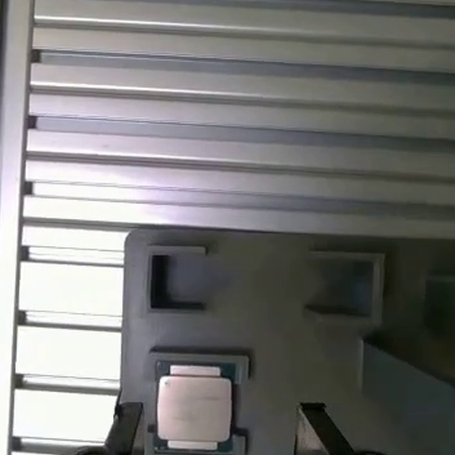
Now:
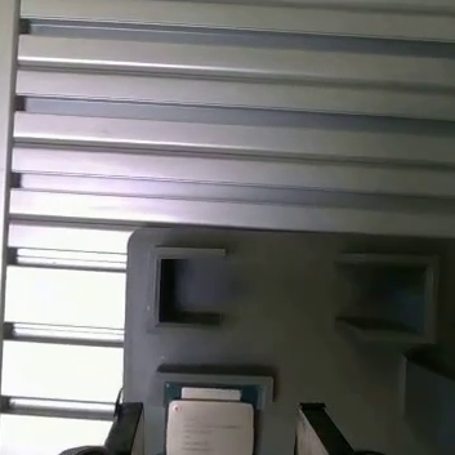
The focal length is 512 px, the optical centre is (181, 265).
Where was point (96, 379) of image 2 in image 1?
[97, 358]
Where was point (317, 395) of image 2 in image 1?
[288, 373]
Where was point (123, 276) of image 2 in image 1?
[121, 270]
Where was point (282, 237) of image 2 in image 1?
[258, 238]
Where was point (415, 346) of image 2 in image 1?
[370, 330]
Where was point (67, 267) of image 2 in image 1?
[73, 263]
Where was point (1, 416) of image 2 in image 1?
[16, 392]
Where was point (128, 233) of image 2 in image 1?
[125, 234]
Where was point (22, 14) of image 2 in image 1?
[34, 45]
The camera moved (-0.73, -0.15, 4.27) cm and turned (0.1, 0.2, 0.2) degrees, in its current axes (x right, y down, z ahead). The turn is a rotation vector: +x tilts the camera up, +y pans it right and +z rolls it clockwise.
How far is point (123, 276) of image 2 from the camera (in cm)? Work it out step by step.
In image 1: (121, 270)
Lens distortion: small
Without the rotation = (121, 270) rotated by (-0.1, -0.2, -0.2) degrees = (119, 271)
Parallax in y = 271 - 276 = -5 px, too small to triangulate
Depth by eye ≈ 26.7 cm
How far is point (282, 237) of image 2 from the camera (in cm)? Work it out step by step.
In image 1: (258, 238)
Lens distortion: small
Without the rotation = (258, 238) rotated by (-0.1, -0.2, -0.2) degrees = (256, 239)
Parallax in x = 256 - 282 = -26 px
Pixels from centre = 256 - 181 = 75 px
Depth = (focal length · move right - pixels from centre · move ahead) / parallax = (512 · (-0.73) - 75 · 4.27) / (-26) = (-373.76 - 320.25) / (-26) = -694.01 / (-26) = 26.7 cm
